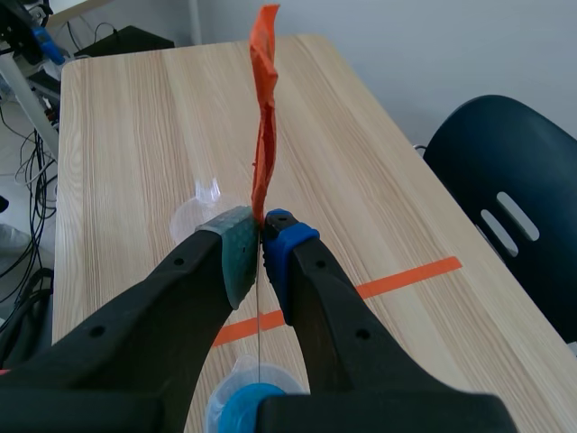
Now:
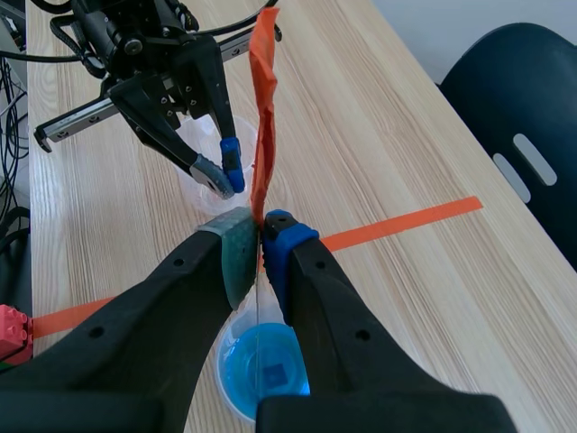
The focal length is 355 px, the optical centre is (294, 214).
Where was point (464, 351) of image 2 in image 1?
hidden
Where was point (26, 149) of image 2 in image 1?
[53, 208]
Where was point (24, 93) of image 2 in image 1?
[53, 160]
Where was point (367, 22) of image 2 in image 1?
[355, 96]
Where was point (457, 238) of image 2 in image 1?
[437, 298]
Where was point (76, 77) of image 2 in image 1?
[98, 158]
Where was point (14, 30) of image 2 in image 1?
[49, 108]
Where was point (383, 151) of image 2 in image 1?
[368, 216]
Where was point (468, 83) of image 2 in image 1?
[451, 146]
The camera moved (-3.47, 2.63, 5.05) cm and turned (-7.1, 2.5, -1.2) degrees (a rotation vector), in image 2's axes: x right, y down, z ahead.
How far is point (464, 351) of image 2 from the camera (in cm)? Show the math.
Match in image 1: hidden, so can't triangulate
Depth ≈ 37.6 cm
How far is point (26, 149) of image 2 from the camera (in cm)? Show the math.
Match in image 1: (53, 208)
Lens distortion: small
Corrected for the turn = (53, 208) rotated by (7.1, -2.5, 1.2) degrees = (27, 157)
Parallax in y = 157 - 149 = 8 px, too small to triangulate
Depth ≈ 114.2 cm
